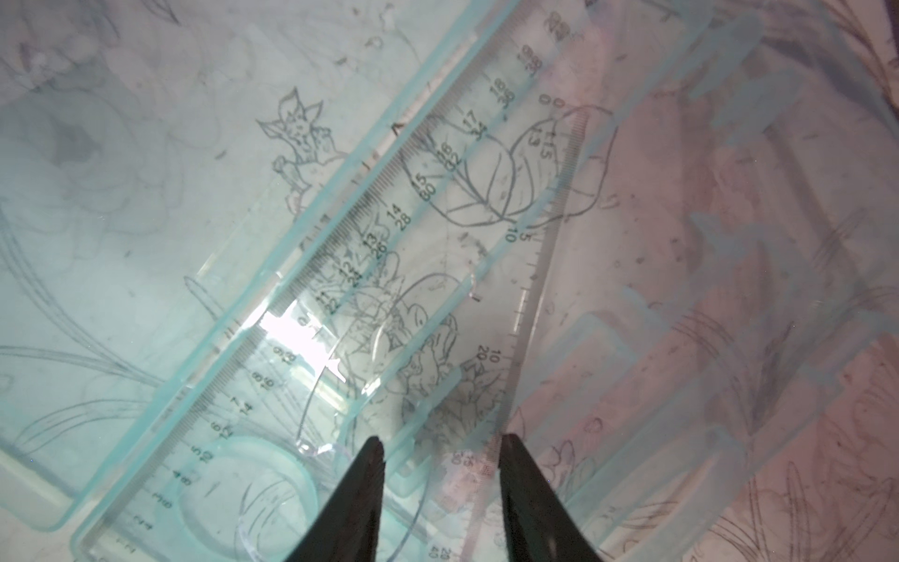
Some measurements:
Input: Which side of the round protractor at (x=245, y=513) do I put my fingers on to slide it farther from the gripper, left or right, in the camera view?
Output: right
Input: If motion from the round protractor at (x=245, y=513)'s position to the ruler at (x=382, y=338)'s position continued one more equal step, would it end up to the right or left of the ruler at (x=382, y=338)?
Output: right
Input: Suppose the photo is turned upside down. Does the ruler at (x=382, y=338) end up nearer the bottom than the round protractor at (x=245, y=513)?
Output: yes
